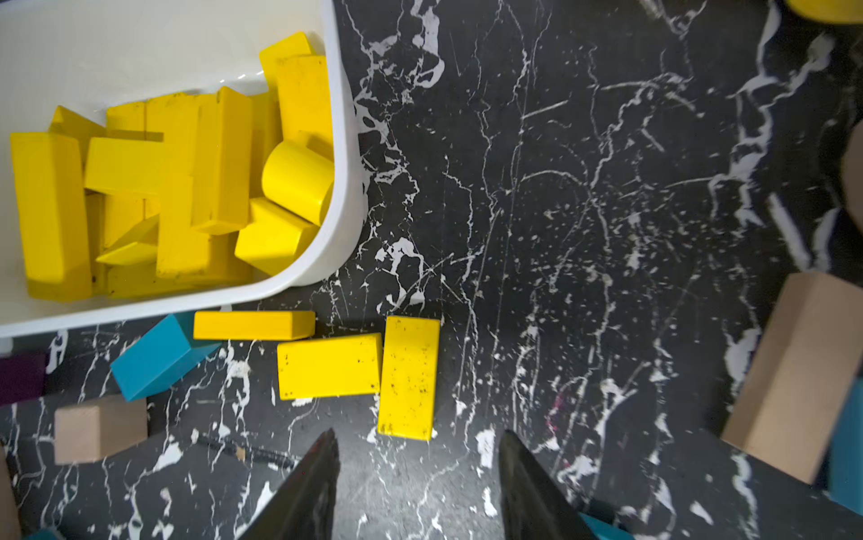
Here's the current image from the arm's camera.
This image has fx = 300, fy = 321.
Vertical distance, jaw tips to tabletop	85 mm
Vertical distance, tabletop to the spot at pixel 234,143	57 mm
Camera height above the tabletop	183 mm
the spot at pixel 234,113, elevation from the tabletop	58 mm
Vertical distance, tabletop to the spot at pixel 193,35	37 mm
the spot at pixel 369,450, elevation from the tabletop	0 mm
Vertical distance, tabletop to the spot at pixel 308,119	39 mm
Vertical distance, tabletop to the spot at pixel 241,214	51 mm
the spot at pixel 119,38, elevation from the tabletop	51 mm
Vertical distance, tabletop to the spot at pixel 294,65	43 mm
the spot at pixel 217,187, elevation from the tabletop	60 mm
